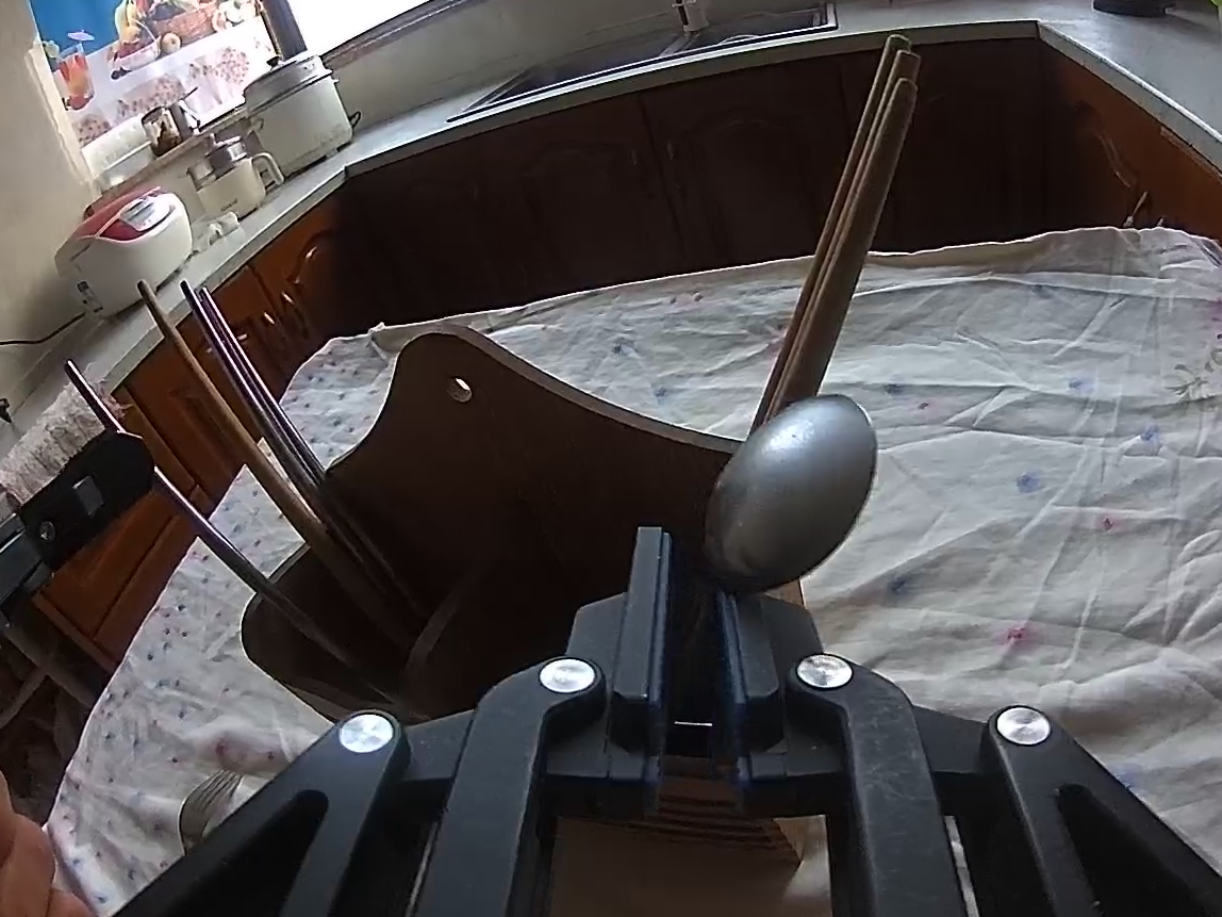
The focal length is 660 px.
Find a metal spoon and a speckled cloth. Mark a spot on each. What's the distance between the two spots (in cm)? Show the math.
Metal spoon: at (792, 494), depth ≈ 9.7 cm
Speckled cloth: at (1129, 523), depth ≈ 24.0 cm
Offset across the image ≈ 19.2 cm
Depth offset = 24.0 - 9.7 = 14.3 cm
Straight-line distance = √(offset across the image² + depth offset²) = √(19.2² + 14.3²) = 23.9 cm
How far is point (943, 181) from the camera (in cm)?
106.0
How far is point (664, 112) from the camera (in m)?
1.093
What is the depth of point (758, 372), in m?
0.395
